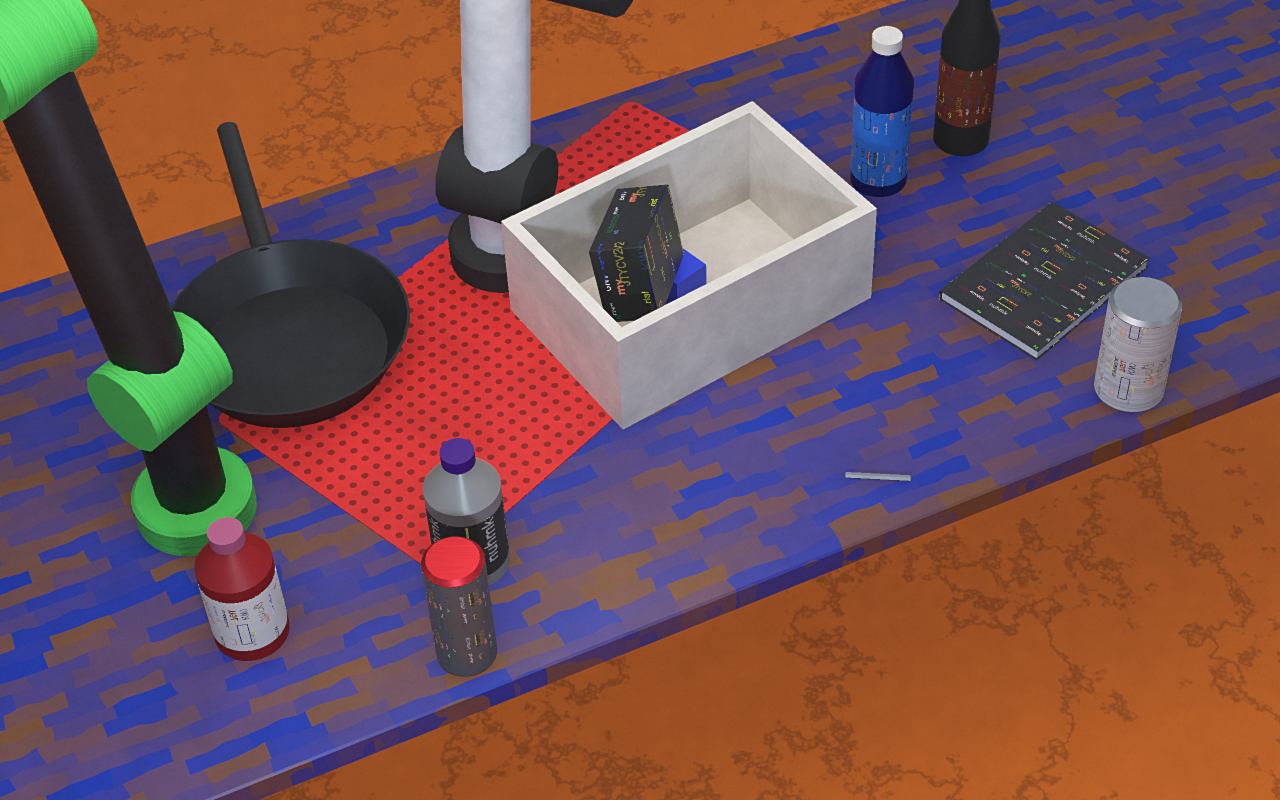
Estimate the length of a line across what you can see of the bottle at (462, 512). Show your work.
Real size ≈ 6.6 cm
Edge pixels: (427, 517), (503, 508)
Apparent size = √((503 − 427)² + (517 − 508)²) = 77 px
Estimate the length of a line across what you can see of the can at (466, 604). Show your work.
Real size ≈ 5.1 cm
Edge pixels: (429, 611), (490, 601)
Apparent size = √((490 − 429)² + (611 − 601)²) = 62 px
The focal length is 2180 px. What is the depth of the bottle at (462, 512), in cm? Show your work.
Distance from the camera = focal length × real size ÷ apparent size = 2180 × 6.6 ÷ 77 = 186.9 cm
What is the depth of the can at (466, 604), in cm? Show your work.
Distance from the camera = focal length × real size ÷ apparent size = 2180 × 5.1 ÷ 62 = 179.3 cm
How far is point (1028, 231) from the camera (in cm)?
221.5
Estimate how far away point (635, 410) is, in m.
2.058
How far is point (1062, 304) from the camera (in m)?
2.143
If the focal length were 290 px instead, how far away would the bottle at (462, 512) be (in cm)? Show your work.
Distance from the camera = focal length × real size ÷ apparent size = 290 × 6.6 ÷ 77 = 24.9 cm
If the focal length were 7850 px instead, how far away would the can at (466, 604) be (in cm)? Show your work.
Distance from the camera = focal length × real size ÷ apparent size = 7850 × 5.1 ÷ 62 = 645.7 cm
